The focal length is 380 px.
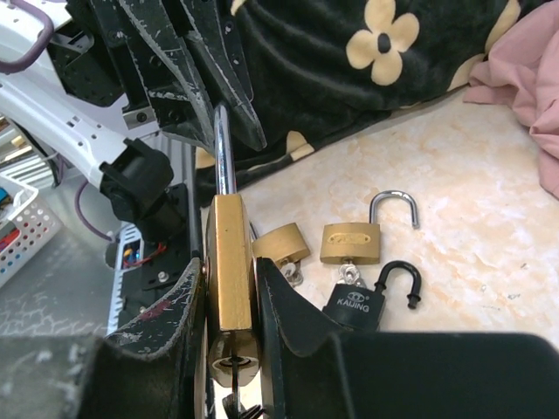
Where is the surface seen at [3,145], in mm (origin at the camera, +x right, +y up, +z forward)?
(-715, 167, 918)

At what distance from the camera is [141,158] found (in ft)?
1.491

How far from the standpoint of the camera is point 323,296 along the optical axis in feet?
1.404

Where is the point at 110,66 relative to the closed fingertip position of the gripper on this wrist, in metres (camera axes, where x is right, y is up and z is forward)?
(-0.117, 0.134, 0.139)

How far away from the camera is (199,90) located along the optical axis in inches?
6.26

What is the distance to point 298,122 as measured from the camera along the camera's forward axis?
56.6 centimetres

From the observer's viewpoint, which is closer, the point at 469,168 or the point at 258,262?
the point at 258,262

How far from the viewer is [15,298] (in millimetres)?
546

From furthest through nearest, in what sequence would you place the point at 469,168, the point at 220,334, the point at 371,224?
the point at 469,168
the point at 371,224
the point at 220,334

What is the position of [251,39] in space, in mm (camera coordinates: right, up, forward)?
(-37, 224, 496)

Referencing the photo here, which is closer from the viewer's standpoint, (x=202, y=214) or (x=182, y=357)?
(x=182, y=357)

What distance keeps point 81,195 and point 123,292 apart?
290mm

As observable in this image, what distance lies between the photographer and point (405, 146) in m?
0.556

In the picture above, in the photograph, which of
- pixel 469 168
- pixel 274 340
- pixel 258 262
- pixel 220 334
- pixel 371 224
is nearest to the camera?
pixel 274 340

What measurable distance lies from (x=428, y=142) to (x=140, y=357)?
566 millimetres

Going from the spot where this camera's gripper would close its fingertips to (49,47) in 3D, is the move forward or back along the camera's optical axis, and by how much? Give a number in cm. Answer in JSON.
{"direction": "forward", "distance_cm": 15.2}

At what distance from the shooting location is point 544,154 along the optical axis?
0.450 metres

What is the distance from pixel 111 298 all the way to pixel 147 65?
0.398 meters

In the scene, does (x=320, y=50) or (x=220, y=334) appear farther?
(x=320, y=50)

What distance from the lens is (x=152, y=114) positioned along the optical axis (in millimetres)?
216

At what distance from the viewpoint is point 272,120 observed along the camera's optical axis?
0.556 metres

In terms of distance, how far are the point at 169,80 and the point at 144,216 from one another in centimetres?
32.7

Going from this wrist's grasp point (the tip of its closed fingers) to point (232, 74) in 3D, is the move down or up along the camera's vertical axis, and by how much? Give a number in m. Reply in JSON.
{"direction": "up", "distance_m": 0.079}

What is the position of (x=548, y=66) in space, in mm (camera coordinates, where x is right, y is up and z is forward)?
(321, 171, 476)

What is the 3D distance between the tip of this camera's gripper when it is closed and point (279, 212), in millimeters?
385

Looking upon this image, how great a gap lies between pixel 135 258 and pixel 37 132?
8.40 inches

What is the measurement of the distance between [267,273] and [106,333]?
0.426 m
